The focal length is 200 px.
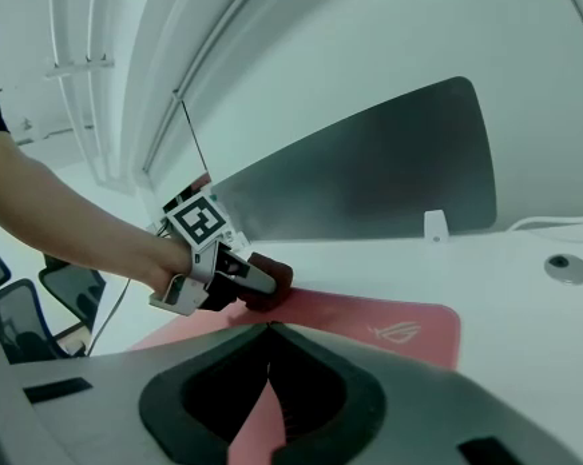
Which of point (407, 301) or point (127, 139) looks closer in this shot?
point (407, 301)

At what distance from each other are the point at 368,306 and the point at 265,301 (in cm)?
15.5

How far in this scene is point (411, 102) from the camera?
0.840 ft

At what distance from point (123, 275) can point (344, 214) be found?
15.95 inches

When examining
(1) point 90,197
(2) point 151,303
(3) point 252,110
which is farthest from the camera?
(1) point 90,197

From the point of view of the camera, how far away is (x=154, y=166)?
190.2 centimetres

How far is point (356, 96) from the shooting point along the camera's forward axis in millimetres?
517

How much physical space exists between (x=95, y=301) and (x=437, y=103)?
5.428 ft

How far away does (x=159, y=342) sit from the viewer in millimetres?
294

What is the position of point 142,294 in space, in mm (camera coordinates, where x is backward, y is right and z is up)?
(-573, -503, -222)

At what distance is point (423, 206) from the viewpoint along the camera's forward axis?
0.32m

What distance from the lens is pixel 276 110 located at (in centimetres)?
70.4

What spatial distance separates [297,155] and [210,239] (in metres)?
0.28

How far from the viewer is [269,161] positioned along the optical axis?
486mm

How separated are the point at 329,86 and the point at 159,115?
4.650 feet

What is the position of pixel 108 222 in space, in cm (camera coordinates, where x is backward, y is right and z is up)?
(-18.1, -21.1, 0.9)

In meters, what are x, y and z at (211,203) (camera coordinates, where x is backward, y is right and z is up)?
(-0.263, -0.109, 0.039)

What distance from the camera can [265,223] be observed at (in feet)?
2.01

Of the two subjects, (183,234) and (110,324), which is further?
(110,324)

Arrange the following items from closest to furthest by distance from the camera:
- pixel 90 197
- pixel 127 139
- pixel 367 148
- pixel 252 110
pixel 367 148 < pixel 252 110 < pixel 127 139 < pixel 90 197

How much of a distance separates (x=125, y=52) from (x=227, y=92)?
2.693 feet

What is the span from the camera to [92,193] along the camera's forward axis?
2.15 metres

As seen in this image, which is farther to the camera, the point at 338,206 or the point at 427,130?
the point at 338,206
